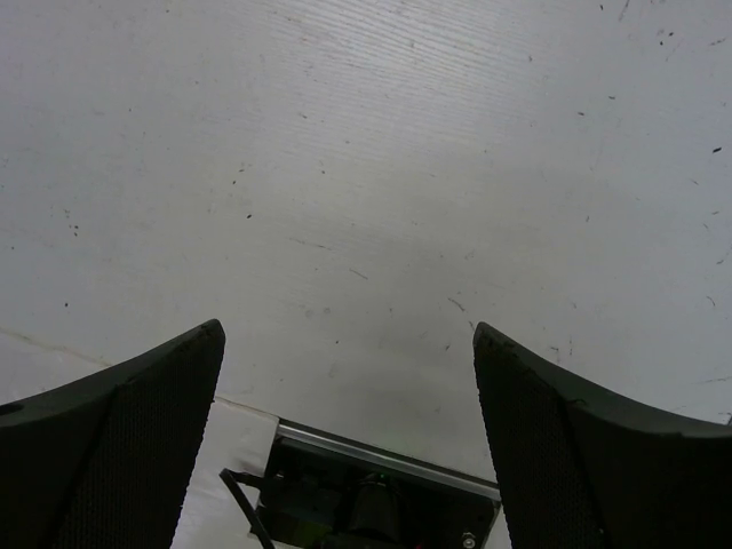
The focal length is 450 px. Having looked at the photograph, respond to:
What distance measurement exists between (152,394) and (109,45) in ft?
1.118

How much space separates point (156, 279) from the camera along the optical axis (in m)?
0.373

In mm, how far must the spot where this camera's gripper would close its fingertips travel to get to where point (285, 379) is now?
249

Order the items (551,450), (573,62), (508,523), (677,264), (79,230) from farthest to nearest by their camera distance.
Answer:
1. (79,230)
2. (677,264)
3. (573,62)
4. (508,523)
5. (551,450)

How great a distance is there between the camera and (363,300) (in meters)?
0.358

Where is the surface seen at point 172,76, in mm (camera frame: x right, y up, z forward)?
(-146, 154, 333)

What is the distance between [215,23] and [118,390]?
0.319 meters

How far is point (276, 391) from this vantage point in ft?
1.263

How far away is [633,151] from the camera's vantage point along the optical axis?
31.2cm

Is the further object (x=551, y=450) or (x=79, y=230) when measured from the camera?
(x=79, y=230)

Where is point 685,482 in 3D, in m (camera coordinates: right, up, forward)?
(0.038, -0.024, 0.053)

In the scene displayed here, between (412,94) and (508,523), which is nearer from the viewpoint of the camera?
(508,523)

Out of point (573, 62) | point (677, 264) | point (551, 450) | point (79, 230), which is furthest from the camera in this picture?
point (79, 230)

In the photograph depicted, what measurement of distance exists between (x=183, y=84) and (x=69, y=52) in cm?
9.2

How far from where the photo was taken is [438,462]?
0.384 meters

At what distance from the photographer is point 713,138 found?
30.5 centimetres

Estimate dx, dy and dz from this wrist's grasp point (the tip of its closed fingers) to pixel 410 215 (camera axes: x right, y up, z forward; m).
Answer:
(0.039, 0.066, 0.189)

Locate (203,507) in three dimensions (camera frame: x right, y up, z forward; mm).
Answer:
(-155, -214, 420)

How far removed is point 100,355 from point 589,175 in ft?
1.406

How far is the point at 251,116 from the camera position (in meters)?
0.334

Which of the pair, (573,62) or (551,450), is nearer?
(551,450)

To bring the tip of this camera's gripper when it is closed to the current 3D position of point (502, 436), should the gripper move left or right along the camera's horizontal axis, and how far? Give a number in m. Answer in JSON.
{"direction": "right", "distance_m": 0.042}

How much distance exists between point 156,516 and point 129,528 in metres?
0.012

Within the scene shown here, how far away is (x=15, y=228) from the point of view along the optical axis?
0.376 metres

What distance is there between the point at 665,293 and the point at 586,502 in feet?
1.054

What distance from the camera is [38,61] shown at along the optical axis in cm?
34.1

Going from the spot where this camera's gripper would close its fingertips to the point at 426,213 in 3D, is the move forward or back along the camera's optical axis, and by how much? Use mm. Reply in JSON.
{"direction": "forward", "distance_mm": 188}
